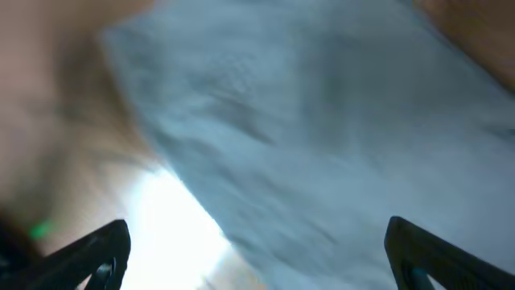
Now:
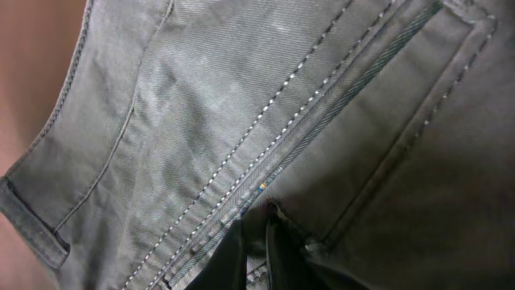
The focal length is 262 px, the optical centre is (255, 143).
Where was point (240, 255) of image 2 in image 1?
on the gripper
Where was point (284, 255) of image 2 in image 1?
on the gripper
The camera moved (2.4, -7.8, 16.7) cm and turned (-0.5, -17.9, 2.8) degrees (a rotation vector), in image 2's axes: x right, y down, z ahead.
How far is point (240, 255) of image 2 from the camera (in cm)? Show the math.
In image 1: it moves with the camera, so can't triangulate
Depth by eye: about 7.6 cm
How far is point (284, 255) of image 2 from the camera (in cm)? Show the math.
In image 1: it moves with the camera, so can't triangulate
Depth by eye: about 6.8 cm
